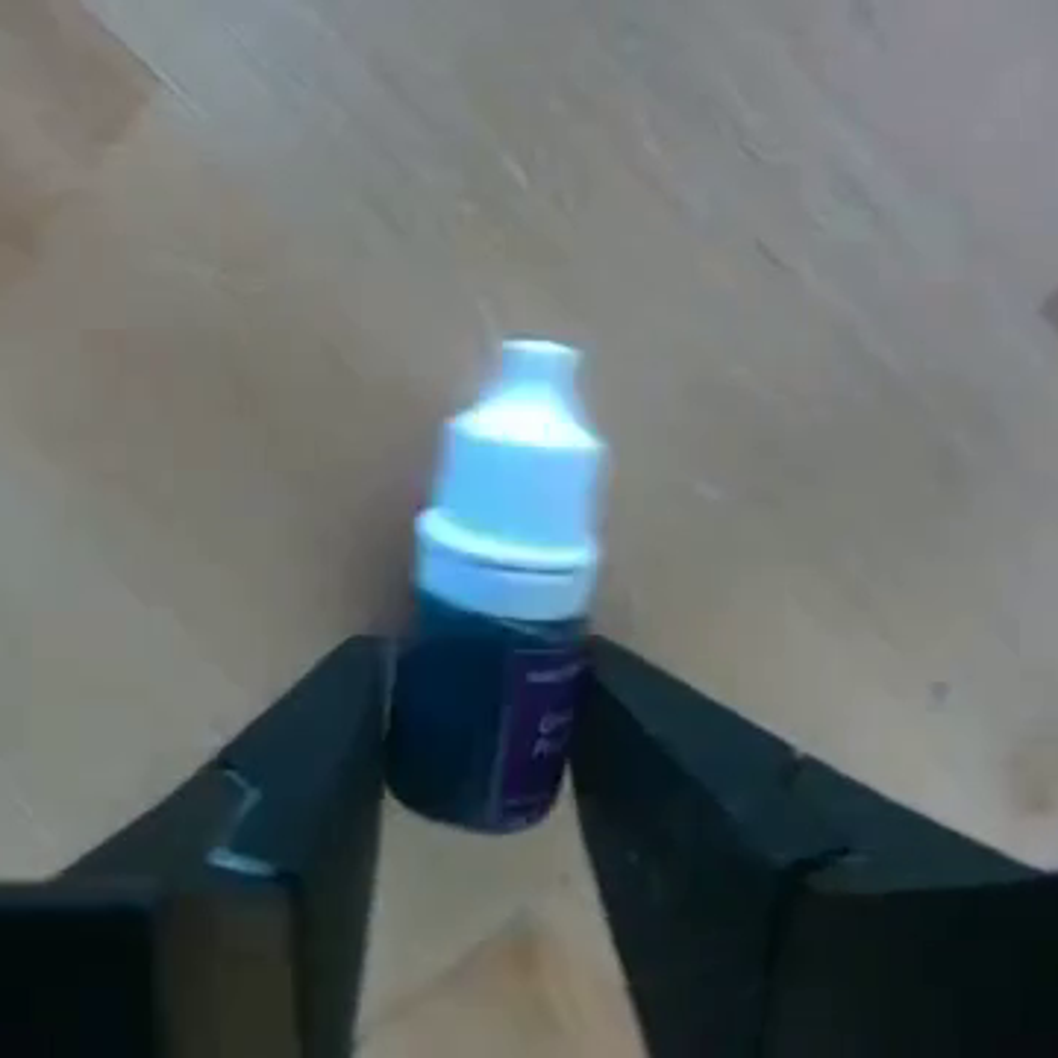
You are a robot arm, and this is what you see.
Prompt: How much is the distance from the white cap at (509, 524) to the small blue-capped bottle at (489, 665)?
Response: Around 14 mm

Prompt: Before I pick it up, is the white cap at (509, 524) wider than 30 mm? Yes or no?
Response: No

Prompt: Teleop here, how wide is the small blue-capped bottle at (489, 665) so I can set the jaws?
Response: Around 16 mm

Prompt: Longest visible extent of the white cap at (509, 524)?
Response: Around 28 mm

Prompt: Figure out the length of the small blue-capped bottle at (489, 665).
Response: Around 49 mm

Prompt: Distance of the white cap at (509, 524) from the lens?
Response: Around 89 mm

